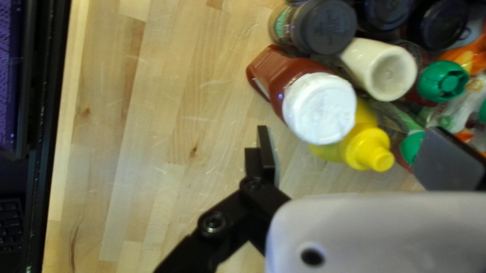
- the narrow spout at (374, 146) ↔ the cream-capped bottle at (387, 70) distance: 60 mm
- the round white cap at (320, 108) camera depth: 189 mm
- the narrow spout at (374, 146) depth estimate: 214 mm
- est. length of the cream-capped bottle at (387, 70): 58 mm
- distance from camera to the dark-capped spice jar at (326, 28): 204 mm
